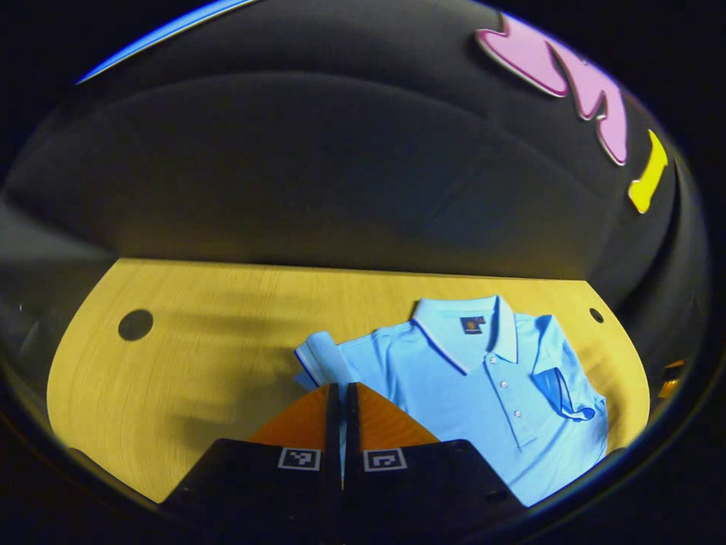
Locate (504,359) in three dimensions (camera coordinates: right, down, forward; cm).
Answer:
(17.7, 12.1, 24.8)

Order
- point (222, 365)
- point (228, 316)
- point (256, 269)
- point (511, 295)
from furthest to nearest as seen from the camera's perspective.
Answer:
point (511, 295), point (256, 269), point (228, 316), point (222, 365)

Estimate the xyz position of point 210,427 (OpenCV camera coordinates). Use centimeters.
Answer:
(-12.8, 15.0, 13.5)

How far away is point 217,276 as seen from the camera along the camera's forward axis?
0.292m

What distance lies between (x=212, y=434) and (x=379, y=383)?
16.4cm

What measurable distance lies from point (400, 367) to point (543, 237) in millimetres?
308

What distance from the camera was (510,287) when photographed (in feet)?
1.303

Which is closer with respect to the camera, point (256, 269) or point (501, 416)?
point (501, 416)

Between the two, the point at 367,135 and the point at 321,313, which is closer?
the point at 367,135

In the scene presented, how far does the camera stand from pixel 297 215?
0.773 ft

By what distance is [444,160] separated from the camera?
0.186 meters

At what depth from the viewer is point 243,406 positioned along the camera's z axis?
0.539 ft

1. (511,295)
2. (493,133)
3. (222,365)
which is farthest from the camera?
(511,295)

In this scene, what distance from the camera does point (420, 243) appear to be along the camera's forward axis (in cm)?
29.8

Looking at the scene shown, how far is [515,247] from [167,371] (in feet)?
1.568

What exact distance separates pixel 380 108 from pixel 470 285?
1.089 feet

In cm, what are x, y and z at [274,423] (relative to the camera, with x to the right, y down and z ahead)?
(-3.8, 7.6, 8.3)

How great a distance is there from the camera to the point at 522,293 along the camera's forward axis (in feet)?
1.279

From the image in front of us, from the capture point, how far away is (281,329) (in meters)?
0.247

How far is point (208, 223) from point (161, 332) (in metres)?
0.153

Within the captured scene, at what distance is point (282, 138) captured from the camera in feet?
0.501

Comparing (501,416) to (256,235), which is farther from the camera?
(256,235)

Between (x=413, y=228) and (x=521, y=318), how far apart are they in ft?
0.803
